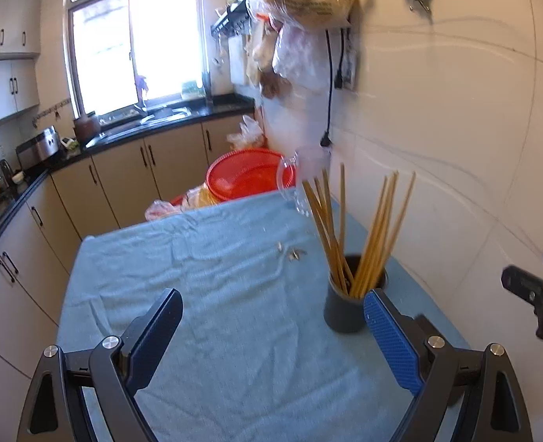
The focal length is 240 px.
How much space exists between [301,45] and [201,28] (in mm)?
1397

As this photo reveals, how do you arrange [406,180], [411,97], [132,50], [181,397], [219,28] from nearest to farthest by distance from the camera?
1. [181,397]
2. [411,97]
3. [406,180]
4. [219,28]
5. [132,50]

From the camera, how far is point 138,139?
1.23 metres

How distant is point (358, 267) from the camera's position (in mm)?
329

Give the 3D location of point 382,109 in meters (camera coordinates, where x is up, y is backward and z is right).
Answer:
(0.273, -0.501, 0.269)

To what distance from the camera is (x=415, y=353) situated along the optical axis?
0.205 feet

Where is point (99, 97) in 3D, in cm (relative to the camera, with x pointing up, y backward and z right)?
(102.5, -142.2, -141.6)

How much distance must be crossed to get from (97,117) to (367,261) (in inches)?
77.28

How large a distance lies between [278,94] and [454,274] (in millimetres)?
1000

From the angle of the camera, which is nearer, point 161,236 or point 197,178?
point 161,236

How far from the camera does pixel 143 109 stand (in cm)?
144.7

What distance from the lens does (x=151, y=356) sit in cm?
7.4

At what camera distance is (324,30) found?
533 mm

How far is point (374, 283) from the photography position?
1.000ft

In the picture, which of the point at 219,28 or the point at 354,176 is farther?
the point at 219,28

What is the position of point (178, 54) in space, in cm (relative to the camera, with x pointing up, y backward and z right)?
(133.1, -148.7, -74.0)

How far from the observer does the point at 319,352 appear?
0.31m

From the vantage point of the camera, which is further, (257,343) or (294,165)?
(294,165)

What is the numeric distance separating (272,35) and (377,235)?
86.2 cm

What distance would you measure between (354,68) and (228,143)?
1.07m

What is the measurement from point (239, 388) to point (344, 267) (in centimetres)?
22.5

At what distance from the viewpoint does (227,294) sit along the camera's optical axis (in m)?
0.40

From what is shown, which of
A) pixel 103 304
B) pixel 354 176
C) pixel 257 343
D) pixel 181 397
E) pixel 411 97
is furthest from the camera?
pixel 354 176
